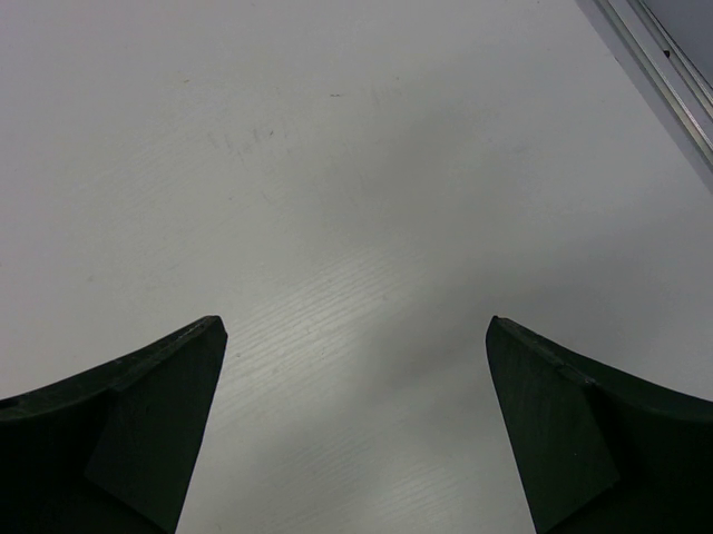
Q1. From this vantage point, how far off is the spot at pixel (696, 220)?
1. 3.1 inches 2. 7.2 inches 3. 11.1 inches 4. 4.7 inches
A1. 3.

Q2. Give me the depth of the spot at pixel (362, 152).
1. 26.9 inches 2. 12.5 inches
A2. 2.

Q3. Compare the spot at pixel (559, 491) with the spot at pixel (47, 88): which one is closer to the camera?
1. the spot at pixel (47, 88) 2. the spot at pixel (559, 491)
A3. 2.

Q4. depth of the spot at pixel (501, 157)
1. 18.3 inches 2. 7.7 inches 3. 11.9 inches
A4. 3.

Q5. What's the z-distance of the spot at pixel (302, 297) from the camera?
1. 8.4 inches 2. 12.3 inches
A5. 2.

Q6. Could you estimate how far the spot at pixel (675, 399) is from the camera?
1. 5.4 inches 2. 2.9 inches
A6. 2.

